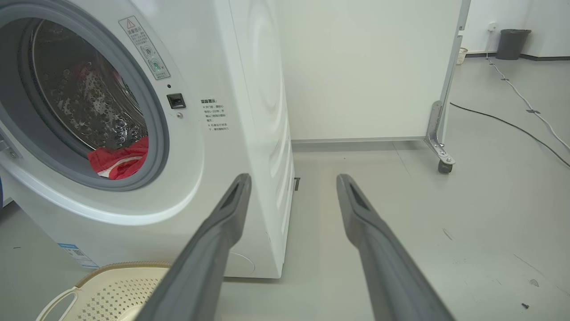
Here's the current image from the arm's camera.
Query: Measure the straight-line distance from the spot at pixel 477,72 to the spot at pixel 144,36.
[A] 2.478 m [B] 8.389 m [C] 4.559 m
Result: [A]
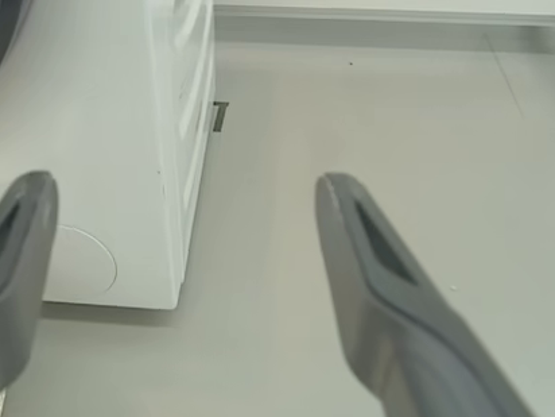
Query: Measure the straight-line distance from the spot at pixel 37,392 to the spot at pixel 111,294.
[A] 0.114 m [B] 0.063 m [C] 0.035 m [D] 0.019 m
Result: [A]
